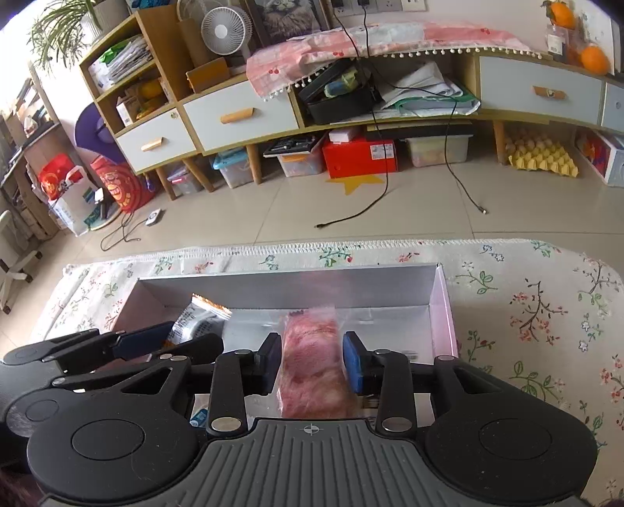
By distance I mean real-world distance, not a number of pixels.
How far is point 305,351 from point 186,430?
0.113 m

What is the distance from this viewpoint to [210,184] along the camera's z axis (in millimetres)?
1091

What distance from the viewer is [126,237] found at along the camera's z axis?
1101mm

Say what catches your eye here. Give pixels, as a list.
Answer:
- clear-wrapped pink snack [314,367]

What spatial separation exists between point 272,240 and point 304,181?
28.2 cm

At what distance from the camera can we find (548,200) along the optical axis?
24.82 inches

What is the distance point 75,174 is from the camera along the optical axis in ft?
3.793

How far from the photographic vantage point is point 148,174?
111.5cm

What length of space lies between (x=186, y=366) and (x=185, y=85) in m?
1.042

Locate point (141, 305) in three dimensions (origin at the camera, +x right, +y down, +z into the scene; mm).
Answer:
(-154, 32, 229)

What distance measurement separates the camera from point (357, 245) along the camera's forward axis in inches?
10.16

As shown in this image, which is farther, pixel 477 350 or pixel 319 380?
pixel 477 350

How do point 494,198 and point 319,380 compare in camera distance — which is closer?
point 319,380

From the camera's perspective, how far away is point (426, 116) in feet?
2.177

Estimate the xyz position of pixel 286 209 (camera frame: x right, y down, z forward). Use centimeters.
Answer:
(-8.2, -18.5, 88.8)

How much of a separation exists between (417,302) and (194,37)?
3.459 ft

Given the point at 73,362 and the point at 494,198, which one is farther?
the point at 494,198

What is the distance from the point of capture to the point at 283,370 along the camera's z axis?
6.27 inches
